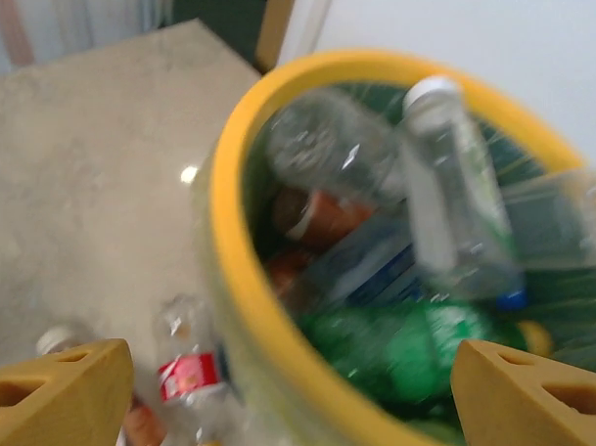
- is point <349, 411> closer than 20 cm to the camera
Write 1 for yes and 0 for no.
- 1
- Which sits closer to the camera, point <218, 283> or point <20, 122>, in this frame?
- point <218, 283>
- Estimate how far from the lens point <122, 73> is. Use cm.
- 61.1 cm
